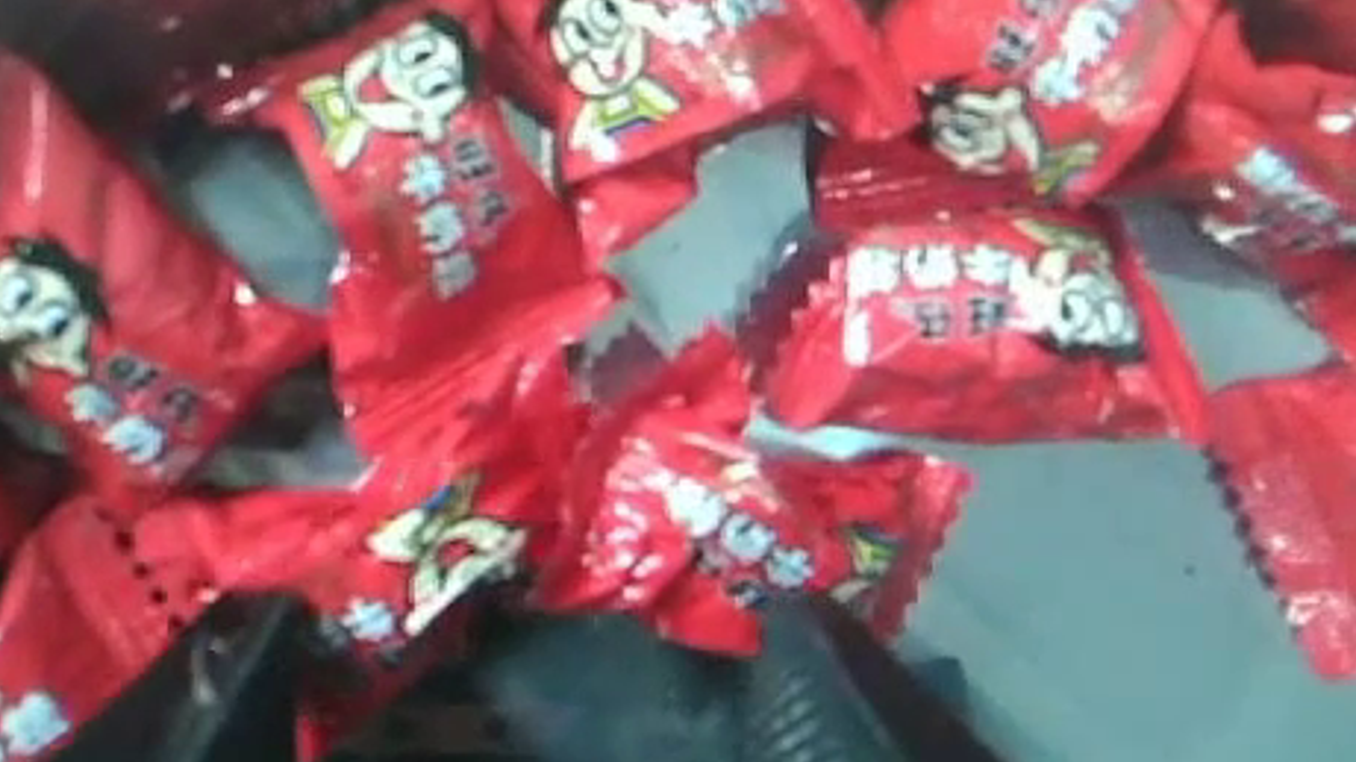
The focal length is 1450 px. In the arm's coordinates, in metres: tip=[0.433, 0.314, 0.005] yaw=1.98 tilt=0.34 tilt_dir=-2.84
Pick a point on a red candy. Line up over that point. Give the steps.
Red candy: pixel (1045, 36)
Going straight down, the gripper lands at: (525, 652)
Error right in the picture ~ 0.046 m
Error up in the picture ~ 0.058 m
Picture right, in the arm's axes = (cos(yaw), sin(yaw)) = (cos(1.98), sin(1.98)) = (-0.398, 0.917)
Picture up, in the arm's axes = (-sin(yaw), cos(yaw)) = (-0.917, -0.398)
Move = error right * picture right + error up * picture up = 0.046 * (-0.398, 0.917) + 0.058 * (-0.917, -0.398) = (-0.071, 0.019) m
Target = tip + move = (0.433, 0.314) + (-0.071, 0.019) = (0.362, 0.333) m
Distance to move = sqrt((-0.071)**2 + 0.019**2) = 0.073 m
Already lined up (within 0.02 m)? 0.073 >= 0.02, so no
